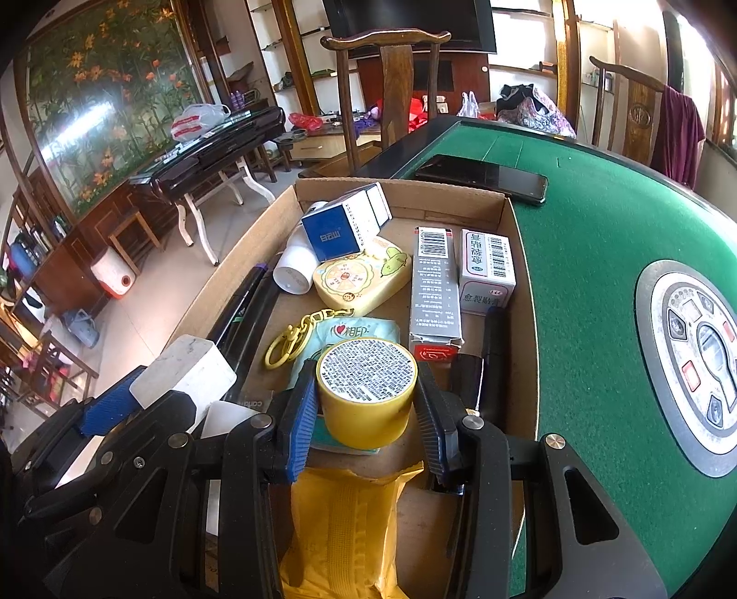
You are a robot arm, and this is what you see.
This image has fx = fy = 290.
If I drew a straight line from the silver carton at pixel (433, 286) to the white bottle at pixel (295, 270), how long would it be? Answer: 8.8 centimetres
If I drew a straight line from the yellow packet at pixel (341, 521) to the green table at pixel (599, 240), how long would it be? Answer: 30.2 centimetres
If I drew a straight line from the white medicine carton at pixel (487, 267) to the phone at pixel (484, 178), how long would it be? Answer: 18.8 centimetres
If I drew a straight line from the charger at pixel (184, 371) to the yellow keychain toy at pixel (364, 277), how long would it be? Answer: 11.8 centimetres
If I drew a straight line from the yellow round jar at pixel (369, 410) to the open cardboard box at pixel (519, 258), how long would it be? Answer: 13.2 centimetres
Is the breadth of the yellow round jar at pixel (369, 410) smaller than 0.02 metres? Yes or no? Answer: No
